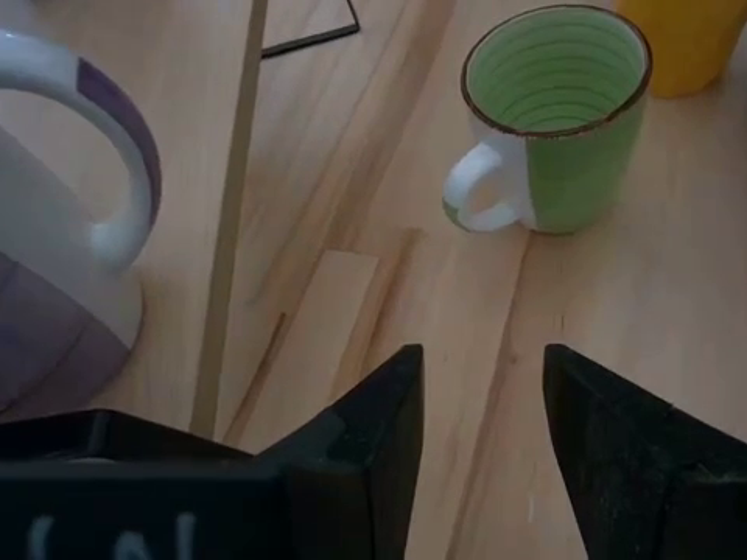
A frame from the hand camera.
Name the horizontal side of the gripper, as seen in the picture, where the green mug @ 557,69 is.
Right.
Does 10 cm of forward motion undershoot the green mug @ 557,69, in terms of where the gripper's fingertips end up?
Yes.
